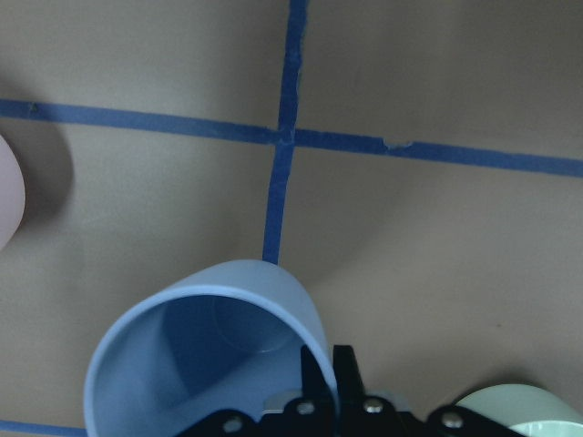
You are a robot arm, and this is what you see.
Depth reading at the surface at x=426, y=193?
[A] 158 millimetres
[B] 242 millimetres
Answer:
[B]
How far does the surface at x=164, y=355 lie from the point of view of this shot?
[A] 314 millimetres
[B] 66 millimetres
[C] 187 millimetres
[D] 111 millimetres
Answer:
[C]
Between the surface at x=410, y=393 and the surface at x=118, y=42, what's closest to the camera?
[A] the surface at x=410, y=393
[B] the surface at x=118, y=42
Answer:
[B]
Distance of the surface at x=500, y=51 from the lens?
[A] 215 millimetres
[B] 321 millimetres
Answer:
[A]
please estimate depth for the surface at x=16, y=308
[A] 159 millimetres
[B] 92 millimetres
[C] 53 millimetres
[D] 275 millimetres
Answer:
[D]
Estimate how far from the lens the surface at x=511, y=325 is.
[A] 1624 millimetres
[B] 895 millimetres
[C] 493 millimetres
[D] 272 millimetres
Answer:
[D]
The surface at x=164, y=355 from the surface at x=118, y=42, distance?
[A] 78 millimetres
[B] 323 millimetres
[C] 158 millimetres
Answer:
[C]
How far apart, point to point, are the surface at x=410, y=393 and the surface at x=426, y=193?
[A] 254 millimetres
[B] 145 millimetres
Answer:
[B]
